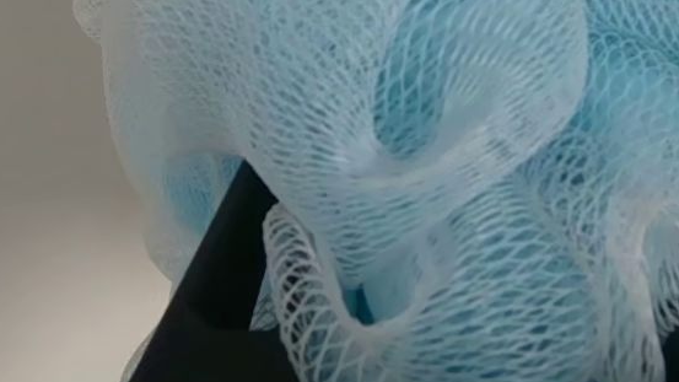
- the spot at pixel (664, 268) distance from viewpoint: 8 centimetres.
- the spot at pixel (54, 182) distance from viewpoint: 31 centimetres.
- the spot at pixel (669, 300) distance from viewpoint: 8 centimetres.
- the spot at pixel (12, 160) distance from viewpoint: 31 centimetres.
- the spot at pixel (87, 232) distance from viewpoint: 31 centimetres.
